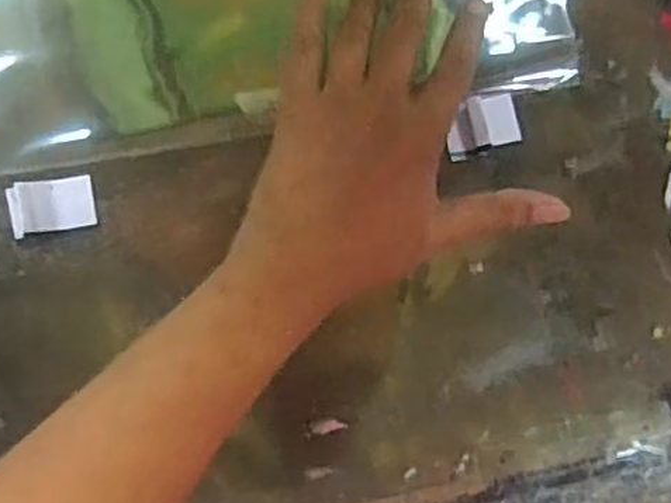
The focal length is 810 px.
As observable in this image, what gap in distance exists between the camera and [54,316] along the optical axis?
0.412 m

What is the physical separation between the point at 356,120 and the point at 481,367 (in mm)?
149

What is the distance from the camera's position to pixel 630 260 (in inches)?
17.39

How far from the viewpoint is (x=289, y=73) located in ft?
1.334

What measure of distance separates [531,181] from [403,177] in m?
0.090

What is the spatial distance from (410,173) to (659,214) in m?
0.151

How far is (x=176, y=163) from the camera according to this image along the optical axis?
1.378ft

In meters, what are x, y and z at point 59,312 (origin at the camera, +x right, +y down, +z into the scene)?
(-0.142, 0.032, 0.413)

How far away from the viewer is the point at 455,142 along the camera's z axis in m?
0.437

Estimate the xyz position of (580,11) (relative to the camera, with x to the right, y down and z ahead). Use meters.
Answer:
(0.134, -0.132, 0.447)

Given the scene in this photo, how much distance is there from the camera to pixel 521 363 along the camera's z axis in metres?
0.434

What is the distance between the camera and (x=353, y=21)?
0.402 m

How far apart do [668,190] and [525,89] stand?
3.82 inches

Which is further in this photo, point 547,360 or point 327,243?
point 547,360

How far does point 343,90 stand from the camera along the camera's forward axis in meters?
0.388

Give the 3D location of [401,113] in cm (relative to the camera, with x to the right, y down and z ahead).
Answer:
(3.1, -6.6, 38.4)

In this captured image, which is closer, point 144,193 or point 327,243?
point 327,243

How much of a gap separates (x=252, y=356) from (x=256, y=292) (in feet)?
0.094

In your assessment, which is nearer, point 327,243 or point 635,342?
point 327,243

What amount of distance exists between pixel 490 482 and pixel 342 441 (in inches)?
6.26

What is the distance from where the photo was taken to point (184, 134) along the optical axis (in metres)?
0.426
